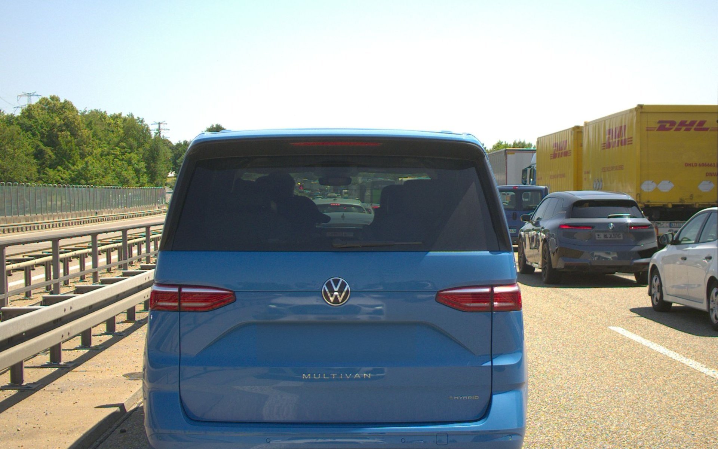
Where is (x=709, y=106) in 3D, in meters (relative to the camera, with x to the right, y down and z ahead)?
(9.44, -3.03, 34.29)

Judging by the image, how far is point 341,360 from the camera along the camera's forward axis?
5827mm

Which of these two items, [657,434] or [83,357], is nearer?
[657,434]

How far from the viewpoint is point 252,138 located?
251 inches

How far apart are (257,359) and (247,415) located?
26 centimetres

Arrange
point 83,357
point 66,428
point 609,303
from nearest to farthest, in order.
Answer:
point 66,428 < point 83,357 < point 609,303

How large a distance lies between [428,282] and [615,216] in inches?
678

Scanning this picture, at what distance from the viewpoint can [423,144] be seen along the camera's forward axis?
5.88 m

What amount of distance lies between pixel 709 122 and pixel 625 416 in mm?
26575

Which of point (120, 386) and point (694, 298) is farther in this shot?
point (694, 298)

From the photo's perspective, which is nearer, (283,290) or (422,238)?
(283,290)

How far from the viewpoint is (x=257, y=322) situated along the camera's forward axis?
19.1 feet

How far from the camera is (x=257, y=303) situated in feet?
19.1

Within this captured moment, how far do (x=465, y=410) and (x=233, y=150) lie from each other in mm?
1576

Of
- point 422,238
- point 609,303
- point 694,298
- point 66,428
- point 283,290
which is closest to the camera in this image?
point 283,290

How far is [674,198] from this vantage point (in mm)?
34389

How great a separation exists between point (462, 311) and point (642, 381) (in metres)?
5.58

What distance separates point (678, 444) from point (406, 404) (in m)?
3.03

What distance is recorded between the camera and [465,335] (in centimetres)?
584

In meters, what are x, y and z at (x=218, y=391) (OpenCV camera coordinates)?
(-0.63, 0.78, 5.83)

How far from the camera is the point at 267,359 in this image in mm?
5866

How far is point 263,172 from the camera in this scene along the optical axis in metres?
5.97

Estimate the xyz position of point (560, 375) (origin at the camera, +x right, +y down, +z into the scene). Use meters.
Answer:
(1.81, 1.38, 11.38)
